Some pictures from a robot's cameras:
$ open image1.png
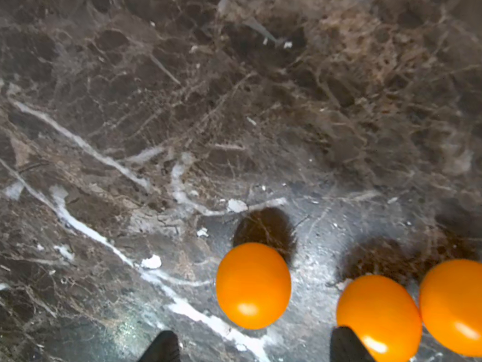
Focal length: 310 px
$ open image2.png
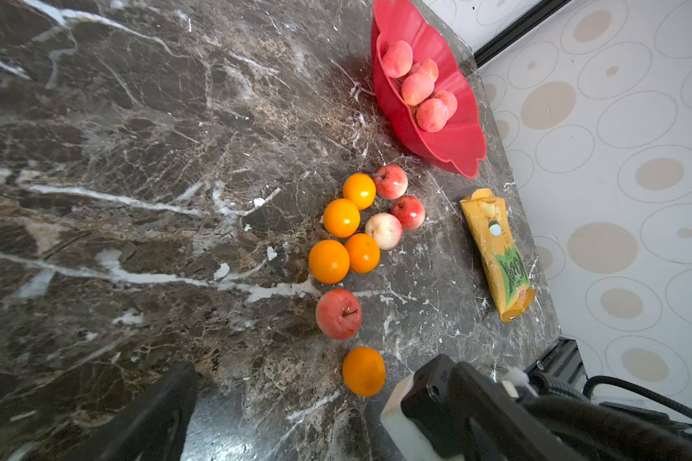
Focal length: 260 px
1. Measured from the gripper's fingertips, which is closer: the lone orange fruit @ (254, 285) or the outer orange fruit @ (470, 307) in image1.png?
The lone orange fruit.
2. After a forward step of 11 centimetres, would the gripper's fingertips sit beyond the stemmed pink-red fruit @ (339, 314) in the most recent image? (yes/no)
Yes.
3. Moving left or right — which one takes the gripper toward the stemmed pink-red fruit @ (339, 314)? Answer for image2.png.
Right.
